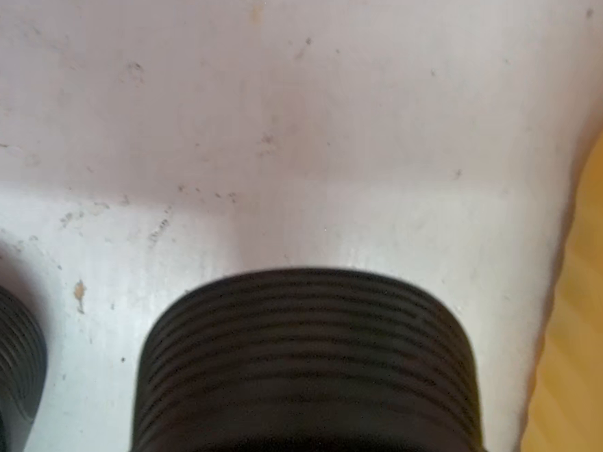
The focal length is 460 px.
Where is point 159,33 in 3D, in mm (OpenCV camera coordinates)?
(-40, -51, 127)

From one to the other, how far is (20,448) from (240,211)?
10.1 cm

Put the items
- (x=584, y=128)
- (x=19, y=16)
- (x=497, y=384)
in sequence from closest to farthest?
(x=19, y=16), (x=584, y=128), (x=497, y=384)

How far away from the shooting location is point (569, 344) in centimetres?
14.6

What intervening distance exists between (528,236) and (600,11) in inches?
2.69

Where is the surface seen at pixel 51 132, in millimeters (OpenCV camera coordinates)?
(-73, -26, 133)

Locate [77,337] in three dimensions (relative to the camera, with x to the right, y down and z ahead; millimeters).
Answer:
(-75, 35, 155)

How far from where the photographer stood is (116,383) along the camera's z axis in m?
0.16

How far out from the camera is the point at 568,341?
5.73 inches

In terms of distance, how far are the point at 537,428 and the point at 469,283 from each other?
0.176 feet

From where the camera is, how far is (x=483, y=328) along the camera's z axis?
0.17 metres

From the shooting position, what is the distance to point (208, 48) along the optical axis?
12.9 centimetres

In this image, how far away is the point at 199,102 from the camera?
0.13m

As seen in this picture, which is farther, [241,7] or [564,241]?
[564,241]

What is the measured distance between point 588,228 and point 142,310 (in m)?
0.14

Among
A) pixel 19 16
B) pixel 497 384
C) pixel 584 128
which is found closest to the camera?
pixel 19 16

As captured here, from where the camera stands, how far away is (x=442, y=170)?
0.15m

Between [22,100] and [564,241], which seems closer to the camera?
[22,100]

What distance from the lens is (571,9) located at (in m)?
0.13

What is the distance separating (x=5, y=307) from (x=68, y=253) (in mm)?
22

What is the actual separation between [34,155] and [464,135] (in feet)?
0.43

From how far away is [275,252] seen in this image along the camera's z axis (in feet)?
0.50

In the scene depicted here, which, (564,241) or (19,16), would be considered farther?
(564,241)
